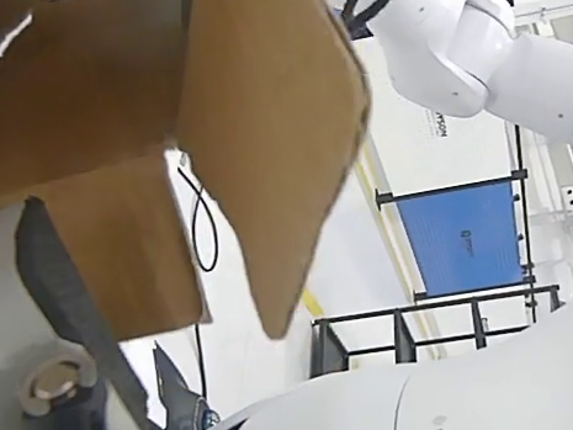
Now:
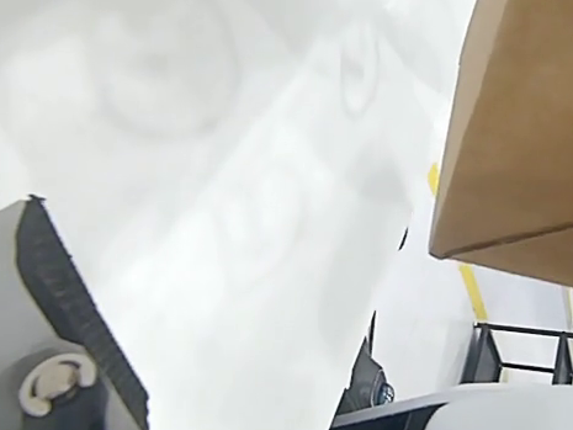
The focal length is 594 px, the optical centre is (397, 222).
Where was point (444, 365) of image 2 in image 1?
[288, 367]
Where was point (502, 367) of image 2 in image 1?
[348, 356]
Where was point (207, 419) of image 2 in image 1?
out of view
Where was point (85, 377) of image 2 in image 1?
on the gripper
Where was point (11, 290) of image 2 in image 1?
on the gripper
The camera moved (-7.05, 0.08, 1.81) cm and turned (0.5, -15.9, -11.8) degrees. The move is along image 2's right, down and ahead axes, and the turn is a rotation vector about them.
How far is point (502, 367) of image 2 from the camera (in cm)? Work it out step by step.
In image 1: (348, 356)
Lens distortion: small
With the camera's turn undone = (348, 356) rotated by (-0.5, 15.9, 11.8) degrees = (486, 367)
Disparity in x = 486 - 502 = -16 px
Pixels from centre = 486 - 397 = 89 px
Depth = (focal length × move right - pixels from centre × move ahead) / disparity = (594 × (-7.05) - 89 × 1.81) / (-16) = (-4187.7 - 161.09) / (-16) = -4348.79 / (-16) = 271.8 cm
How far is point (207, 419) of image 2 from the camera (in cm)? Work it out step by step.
In image 1: out of view, so can't triangulate
Depth ≈ 26.9 cm
